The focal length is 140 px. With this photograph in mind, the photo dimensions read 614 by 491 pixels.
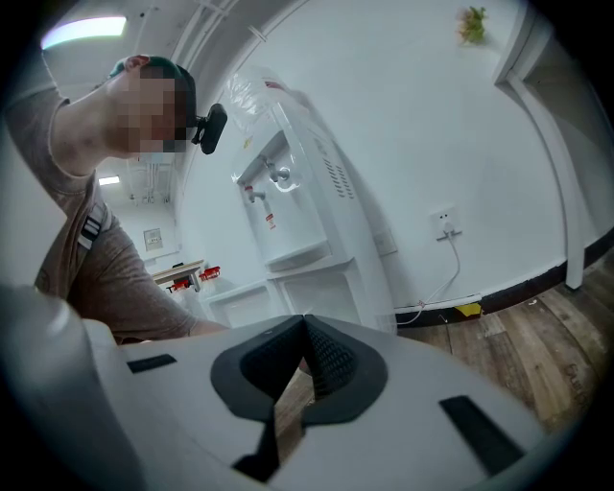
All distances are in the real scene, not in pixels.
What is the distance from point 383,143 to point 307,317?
22.77 inches

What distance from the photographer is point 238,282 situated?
49.41 inches

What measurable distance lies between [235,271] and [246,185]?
1.009 meters

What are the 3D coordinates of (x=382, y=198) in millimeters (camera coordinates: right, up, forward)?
(265, 160, 460)

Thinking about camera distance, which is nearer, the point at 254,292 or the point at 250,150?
the point at 250,150

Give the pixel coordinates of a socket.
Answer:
(446, 223)

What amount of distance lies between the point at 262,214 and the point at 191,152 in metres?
2.369

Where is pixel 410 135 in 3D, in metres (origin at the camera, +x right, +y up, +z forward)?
(0.346, 0.361, 0.354)

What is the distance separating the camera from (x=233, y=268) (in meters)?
1.258

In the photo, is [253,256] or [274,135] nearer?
[274,135]

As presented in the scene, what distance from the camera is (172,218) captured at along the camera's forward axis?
3.243 m

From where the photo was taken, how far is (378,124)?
401 mm

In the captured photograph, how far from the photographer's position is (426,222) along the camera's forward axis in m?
0.388

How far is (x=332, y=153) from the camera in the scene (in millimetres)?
451

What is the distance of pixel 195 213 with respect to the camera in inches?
70.06

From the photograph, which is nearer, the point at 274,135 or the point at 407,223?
the point at 274,135

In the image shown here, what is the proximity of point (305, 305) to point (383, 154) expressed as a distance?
608 millimetres

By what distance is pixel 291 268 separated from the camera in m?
0.368
